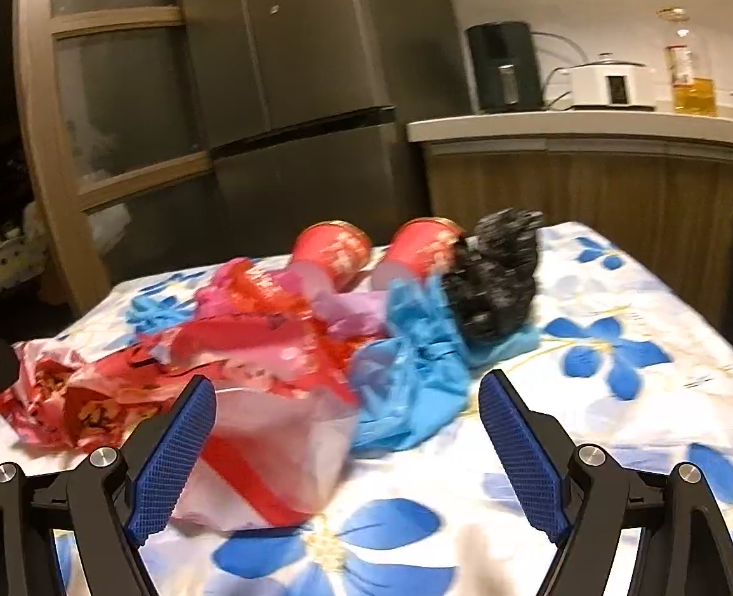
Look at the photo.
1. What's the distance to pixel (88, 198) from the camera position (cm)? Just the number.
92.1
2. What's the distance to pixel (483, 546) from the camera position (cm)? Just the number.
13.7
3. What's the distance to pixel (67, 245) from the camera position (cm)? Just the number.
88.6
